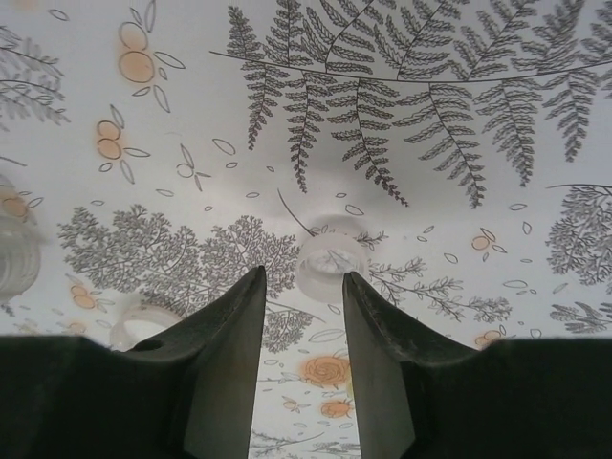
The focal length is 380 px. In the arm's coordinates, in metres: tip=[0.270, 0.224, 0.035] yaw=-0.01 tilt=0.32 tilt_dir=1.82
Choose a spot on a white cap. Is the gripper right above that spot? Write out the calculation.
White cap: pixel (330, 263)
Spot straight below the gripper: (308, 242)
Offset right in the image ≈ 0.010 m
Offset up in the image ≈ -0.012 m
Image right, in the arm's axes = (cos(yaw), sin(yaw)) = (cos(-0.01), sin(-0.01)) = (1.000, -0.010)
Image up, in the arm's axes = (-sin(yaw), cos(yaw)) = (0.010, 1.000)
Move = offset right · image right + offset up · image up = 0.010 · (1.000, -0.010) + (-0.012) · (0.010, 1.000) = (0.010, -0.012) m
Target = tip + move = (0.270, 0.224) + (0.010, -0.012) = (0.280, 0.212) m
Distance to move = √(0.010² + (-0.012)²) = 0.016 m
Lined up (within 0.02 m)? 0.016 < 0.02, so yes
